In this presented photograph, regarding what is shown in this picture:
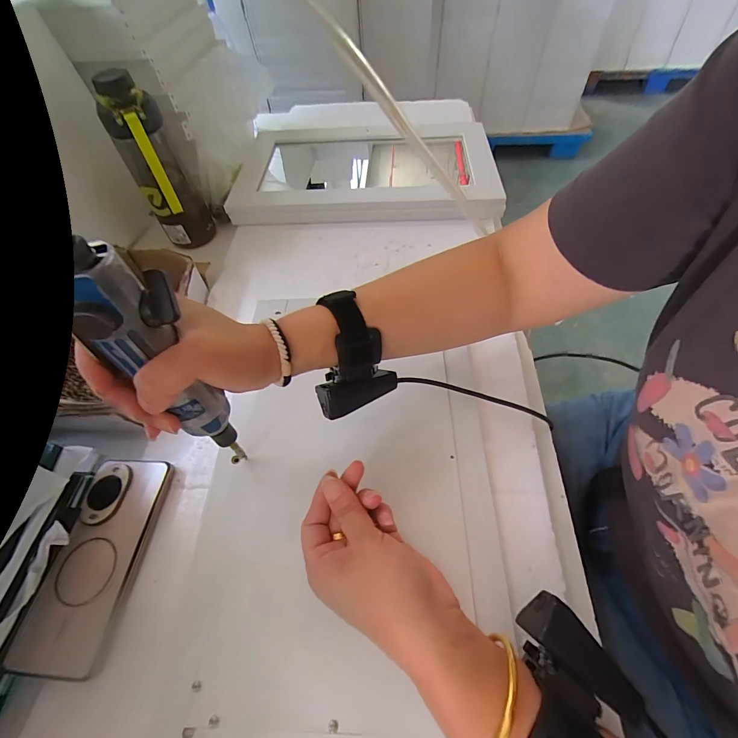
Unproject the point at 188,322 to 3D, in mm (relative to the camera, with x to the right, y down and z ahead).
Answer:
(-108, -28, 215)

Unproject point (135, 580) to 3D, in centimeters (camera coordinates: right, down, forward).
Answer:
(-19.6, 17.7, 30.2)

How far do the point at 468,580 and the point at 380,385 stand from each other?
169 mm

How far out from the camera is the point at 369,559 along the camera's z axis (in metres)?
0.22

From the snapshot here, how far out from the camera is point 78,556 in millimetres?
307

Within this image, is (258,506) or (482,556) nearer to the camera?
(482,556)

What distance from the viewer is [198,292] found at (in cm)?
50.7

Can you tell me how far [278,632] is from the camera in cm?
26.7

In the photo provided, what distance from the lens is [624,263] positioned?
0.23 metres

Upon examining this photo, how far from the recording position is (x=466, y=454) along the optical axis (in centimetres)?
33.6

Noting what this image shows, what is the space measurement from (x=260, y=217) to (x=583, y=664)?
2.055 ft

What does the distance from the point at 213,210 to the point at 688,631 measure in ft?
2.43

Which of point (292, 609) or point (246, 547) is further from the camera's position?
point (246, 547)

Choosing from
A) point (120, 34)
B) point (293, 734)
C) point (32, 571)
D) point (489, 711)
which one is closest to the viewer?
point (489, 711)

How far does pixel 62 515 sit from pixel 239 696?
207mm

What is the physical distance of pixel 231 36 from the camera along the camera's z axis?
1107 mm

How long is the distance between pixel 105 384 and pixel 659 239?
0.34 m

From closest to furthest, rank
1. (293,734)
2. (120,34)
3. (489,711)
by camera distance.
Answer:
(489,711) → (293,734) → (120,34)

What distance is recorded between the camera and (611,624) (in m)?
0.33

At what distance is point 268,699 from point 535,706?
6.82 inches

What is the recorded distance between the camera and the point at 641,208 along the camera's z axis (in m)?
0.21

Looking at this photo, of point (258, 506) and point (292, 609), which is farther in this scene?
point (258, 506)

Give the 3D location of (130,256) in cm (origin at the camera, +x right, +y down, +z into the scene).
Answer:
(-31.9, -15.0, 48.1)
